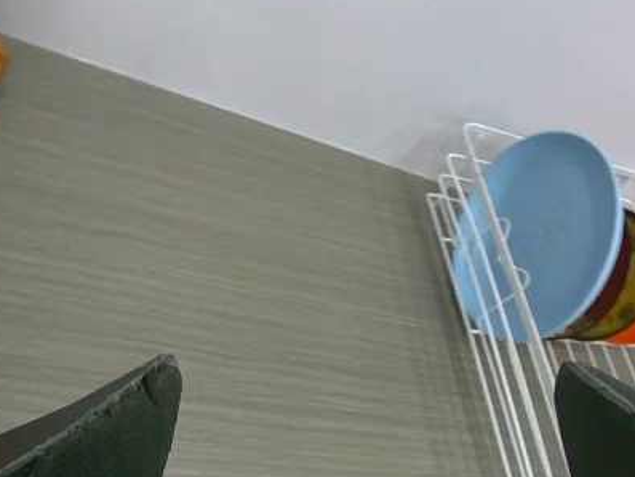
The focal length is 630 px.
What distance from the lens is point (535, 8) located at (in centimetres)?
56.0

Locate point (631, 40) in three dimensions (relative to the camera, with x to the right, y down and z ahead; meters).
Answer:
(0.298, -0.189, 0.584)

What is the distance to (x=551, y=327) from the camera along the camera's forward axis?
517 millimetres

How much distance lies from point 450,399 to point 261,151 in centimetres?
30.4

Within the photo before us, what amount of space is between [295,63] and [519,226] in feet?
0.86

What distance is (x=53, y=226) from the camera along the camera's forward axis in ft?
1.64

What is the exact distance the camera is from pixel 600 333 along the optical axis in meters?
0.60

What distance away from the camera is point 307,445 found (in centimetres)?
47.4

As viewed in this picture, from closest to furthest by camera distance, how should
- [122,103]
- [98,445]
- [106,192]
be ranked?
1. [98,445]
2. [106,192]
3. [122,103]

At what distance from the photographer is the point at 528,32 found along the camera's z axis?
57.9cm

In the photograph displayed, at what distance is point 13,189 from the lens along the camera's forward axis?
1.655 feet

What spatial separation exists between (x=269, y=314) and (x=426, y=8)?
11.79 inches

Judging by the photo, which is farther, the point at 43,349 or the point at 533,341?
the point at 533,341

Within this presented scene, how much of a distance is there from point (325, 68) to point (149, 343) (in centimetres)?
30.7

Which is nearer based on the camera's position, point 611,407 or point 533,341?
point 611,407

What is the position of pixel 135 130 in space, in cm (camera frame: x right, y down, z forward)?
(-16.1, -9.5, 59.1)

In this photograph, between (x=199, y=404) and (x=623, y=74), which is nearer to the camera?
(x=199, y=404)

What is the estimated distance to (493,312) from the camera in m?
0.58

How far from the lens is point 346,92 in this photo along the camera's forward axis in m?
0.64

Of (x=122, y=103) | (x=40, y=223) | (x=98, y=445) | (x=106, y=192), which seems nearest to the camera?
(x=98, y=445)

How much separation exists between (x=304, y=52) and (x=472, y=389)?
0.35m

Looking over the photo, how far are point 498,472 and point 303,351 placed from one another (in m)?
0.21

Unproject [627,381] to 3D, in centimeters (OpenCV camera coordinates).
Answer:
(35.5, 16.3, 67.5)
